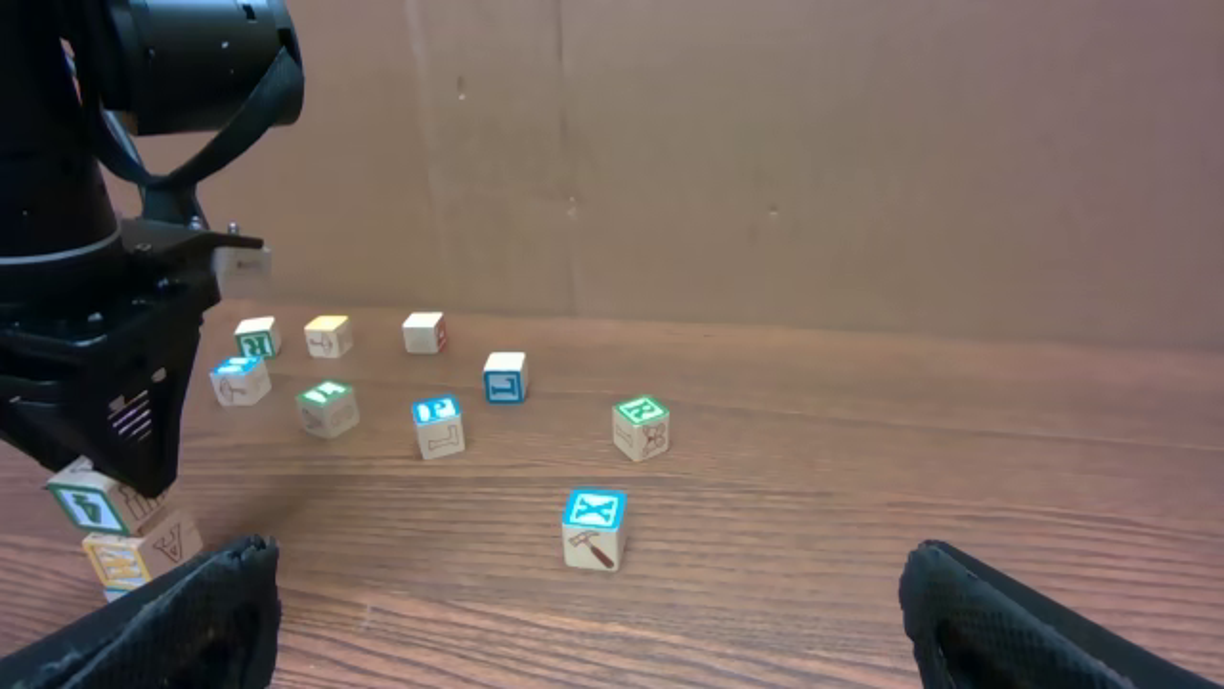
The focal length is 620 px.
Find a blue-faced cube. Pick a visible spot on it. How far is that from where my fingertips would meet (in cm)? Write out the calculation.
Where the fingertips would meet: at (605, 569), depth ≈ 9.5 cm
Blue-faced cube: at (593, 519), depth ≈ 32.5 cm
Forward = object depth − fingertip depth = 32.5 − 9.5 = 23.0 cm
Right of the fingertips ≈ -0.6 cm
Down from the fingertips ≈ 5.8 cm
Distance = √(forward² + right² + down²) = √(23.0² + (-0.6)² + 5.8²) = 23.7 cm
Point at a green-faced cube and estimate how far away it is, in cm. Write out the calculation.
Location: (639, 414)
Edge pixels: (640, 397), (640, 460)
Size in pixels = 460 − 397 = 63 px
True size ≈ 4.3 cm
Depth = focal length × true size ÷ size in pixels = 620 × 4.3 ÷ 63 = 42.3 cm
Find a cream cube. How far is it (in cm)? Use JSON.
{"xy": [329, 332], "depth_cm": 56.4}
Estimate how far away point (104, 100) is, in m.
0.212
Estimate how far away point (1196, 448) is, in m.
0.418
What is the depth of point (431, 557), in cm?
34.7
